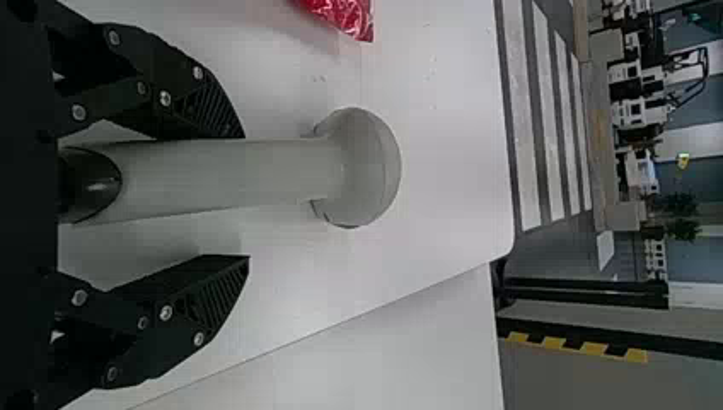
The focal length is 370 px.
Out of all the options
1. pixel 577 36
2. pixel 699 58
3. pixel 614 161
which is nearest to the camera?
pixel 577 36

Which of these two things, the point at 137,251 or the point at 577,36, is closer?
the point at 137,251

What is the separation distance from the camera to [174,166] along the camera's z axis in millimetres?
157

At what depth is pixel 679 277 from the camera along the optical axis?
39.028 feet

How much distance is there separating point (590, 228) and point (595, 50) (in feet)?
9.01

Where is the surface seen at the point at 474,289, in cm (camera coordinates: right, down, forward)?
(15.7, 12.6, 54.0)

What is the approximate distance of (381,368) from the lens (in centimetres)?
36.1

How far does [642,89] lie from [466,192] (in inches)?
367.21

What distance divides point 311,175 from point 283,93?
0.07 metres

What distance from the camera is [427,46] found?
1.283 ft

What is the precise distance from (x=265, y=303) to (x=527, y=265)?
3141 mm

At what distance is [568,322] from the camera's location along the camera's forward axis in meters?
2.10

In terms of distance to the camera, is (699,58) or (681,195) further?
(681,195)

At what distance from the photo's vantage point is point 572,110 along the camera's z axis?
16.056ft

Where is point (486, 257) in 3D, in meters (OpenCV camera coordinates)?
(0.153, 0.069, 0.475)

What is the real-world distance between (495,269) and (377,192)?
8.093 feet

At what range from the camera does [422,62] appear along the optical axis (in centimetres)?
38.1

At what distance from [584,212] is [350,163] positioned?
5662 millimetres

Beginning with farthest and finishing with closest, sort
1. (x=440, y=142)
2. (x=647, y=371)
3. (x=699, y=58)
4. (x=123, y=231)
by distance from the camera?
(x=699, y=58), (x=647, y=371), (x=440, y=142), (x=123, y=231)

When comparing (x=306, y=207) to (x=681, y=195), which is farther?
(x=681, y=195)

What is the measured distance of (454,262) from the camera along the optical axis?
1.341 feet

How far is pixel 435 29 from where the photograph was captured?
410 mm

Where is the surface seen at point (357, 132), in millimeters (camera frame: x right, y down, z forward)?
(-6, -44, 228)
